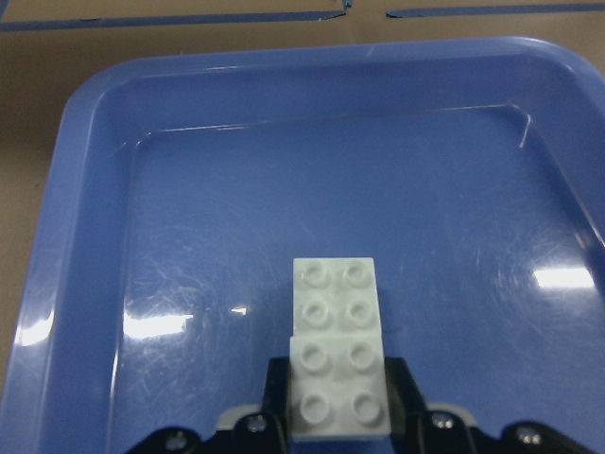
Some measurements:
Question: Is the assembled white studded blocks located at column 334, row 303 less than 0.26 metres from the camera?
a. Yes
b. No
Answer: a

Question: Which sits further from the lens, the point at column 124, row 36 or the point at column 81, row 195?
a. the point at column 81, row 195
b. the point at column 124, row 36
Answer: b

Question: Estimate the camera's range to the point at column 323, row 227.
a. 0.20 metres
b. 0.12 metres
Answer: a

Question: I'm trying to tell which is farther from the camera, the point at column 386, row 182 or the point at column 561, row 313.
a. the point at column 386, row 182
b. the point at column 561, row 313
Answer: a

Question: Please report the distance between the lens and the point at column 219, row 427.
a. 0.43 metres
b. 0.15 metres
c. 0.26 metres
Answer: b

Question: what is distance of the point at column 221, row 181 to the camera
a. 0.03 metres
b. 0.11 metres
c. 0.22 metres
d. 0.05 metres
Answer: c

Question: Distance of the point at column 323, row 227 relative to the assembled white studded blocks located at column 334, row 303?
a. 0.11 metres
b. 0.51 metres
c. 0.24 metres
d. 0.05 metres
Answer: d

